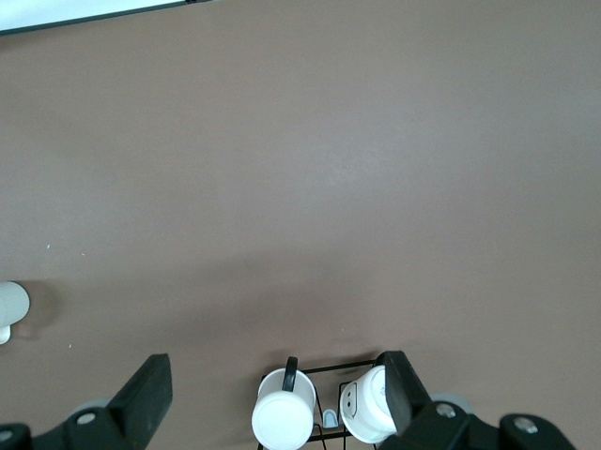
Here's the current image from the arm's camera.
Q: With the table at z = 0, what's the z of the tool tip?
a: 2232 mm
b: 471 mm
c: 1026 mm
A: b
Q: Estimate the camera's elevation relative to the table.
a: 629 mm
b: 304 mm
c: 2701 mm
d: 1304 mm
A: a
